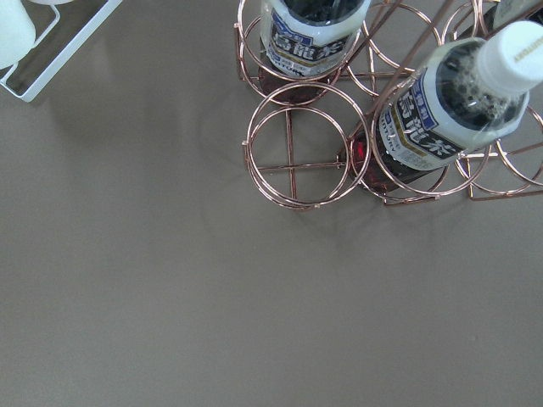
Operator: distance from camera to the basket at [306, 157]? Use mm. Format: JSON
Robot: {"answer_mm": 391}
Operator: How far off is the bottle at [440, 105] from whoever took this picture? Use mm. Format: JSON
Robot: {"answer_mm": 212}
Operator: So how far away from us is the spot at [279, 291] in this picture? Use mm. Format: JSON
Robot: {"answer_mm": 380}
Operator: Guess how far the spot at [500, 224] is from the lens. Use mm. Format: JSON
Robot: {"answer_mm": 394}
Operator: What's the camera's distance to the spot at [520, 236]? Use mm. Format: JSON
Robot: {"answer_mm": 394}
Operator: What's the z-distance of the spot at [348, 381] from the camera? Use mm. Format: JSON
Robot: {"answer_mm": 377}
